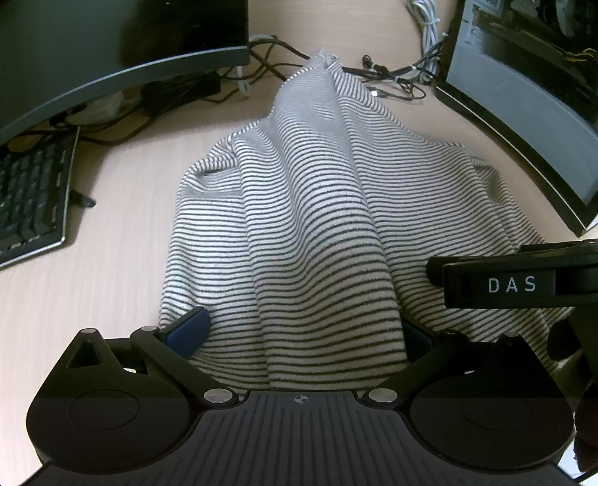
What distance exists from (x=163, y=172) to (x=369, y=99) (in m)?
0.214

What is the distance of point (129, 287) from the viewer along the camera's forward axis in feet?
0.529

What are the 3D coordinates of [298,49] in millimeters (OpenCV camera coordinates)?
(0, -308, 358)

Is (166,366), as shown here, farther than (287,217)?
No

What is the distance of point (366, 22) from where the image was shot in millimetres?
341

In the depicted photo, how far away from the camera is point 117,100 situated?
28.6cm

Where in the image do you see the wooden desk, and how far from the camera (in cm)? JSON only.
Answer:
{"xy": [93, 284], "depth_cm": 15.9}

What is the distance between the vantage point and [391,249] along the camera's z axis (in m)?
0.167

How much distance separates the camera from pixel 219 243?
167 millimetres

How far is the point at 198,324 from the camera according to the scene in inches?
4.77

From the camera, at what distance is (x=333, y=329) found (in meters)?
0.111

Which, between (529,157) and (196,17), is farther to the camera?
(529,157)

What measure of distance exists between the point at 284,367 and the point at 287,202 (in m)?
0.085

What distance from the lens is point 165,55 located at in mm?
154

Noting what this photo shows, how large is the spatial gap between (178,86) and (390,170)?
28.2 centimetres

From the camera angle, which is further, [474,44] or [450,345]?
[474,44]

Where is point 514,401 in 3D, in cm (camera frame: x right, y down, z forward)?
(5.3, 3.8, 4.5)

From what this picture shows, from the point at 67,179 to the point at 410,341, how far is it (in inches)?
10.77

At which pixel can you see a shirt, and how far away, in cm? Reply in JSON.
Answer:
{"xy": [310, 232], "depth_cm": 13.2}
